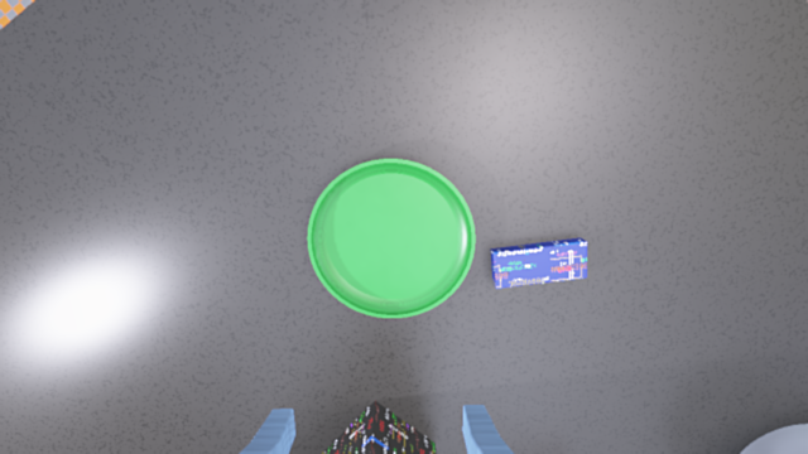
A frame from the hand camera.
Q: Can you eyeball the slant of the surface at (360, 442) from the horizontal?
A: 90°
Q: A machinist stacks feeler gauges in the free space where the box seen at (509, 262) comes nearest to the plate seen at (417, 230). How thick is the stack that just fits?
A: 0.019 meters
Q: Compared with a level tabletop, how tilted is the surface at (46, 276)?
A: 0°
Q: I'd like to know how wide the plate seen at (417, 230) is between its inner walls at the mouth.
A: 0.147 meters
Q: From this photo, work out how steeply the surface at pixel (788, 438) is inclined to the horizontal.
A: 70°
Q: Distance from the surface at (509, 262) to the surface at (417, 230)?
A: 0.092 meters
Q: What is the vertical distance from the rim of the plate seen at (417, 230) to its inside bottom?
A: 0.012 meters
